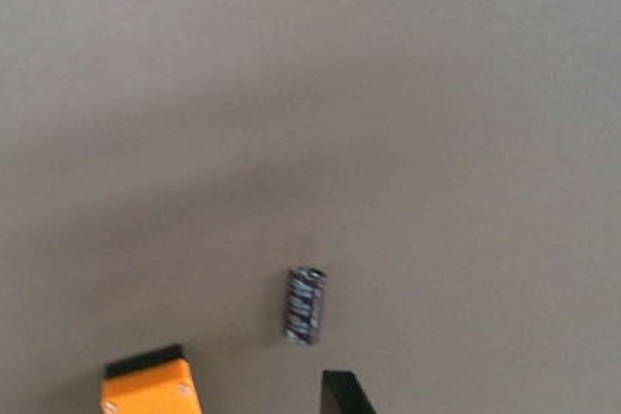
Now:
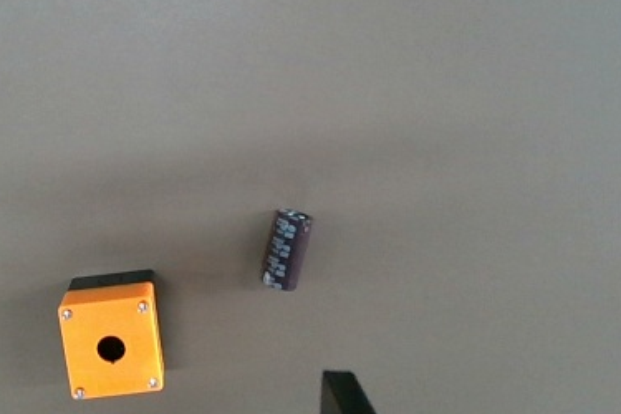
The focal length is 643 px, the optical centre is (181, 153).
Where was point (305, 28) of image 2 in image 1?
[294, 98]
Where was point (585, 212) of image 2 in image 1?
[569, 226]
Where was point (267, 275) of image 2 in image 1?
[290, 333]
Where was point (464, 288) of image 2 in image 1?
[471, 312]
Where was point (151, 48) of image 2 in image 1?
[152, 138]
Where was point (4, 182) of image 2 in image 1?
[27, 286]
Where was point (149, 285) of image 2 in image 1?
[183, 364]
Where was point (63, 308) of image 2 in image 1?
[106, 401]
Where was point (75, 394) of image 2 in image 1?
out of view
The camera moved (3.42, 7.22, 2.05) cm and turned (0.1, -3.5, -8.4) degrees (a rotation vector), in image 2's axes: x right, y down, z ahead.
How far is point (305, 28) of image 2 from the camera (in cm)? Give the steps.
Same point in image 1: (294, 98)
Lens distortion: small
With the camera's turn undone = (294, 98) rotated by (-0.1, 3.5, 8.4) degrees = (342, 119)
Parallax in y = 119 - 28 = 91 px
Pixels from centre = 119 - 153 = -34 px
Depth = (focal length × move down - pixels from centre × move ahead) / parallax = (643 × 7.22 - (-34) × 2.05) / 91 = (4642.46 - (-69.7)) / 91 = 4712.16 / 91 = 51.8 cm
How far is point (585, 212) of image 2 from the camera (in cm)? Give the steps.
Same point in image 1: (569, 226)
Lens distortion: small
With the camera's turn undone = (569, 226) rotated by (-0.1, 3.5, 8.4) degrees = (609, 291)
Parallax in y = 291 - 212 = 79 px
Pixels from centre = 291 - 153 = 138 px
Depth = (focal length × move down - pixels from centre × move ahead) / parallax = (643 × 7.22 - 138 × 2.05) / 79 = (4642.46 - 282.9) / 79 = 4359.56 / 79 = 55.2 cm
